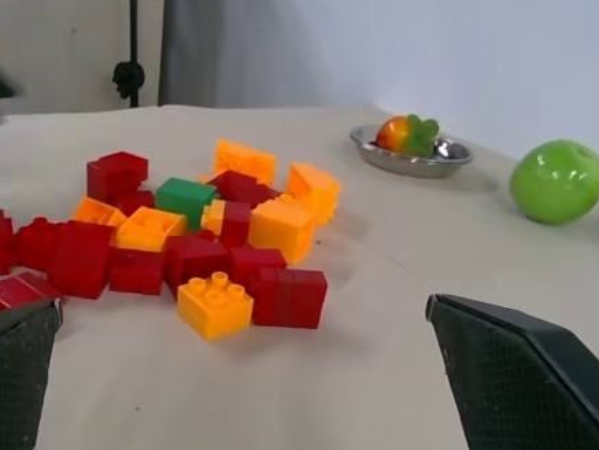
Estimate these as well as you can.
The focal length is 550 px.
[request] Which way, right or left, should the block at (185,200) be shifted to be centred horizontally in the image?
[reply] Right.
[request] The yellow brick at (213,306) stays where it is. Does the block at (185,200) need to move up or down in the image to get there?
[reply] Down.
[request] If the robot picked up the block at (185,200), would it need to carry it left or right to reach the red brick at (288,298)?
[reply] Right.
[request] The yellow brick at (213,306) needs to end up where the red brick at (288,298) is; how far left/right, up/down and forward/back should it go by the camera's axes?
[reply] Right: 43 millimetres; up: 4 millimetres; forward: 14 millimetres.
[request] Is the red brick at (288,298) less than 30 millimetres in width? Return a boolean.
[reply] False
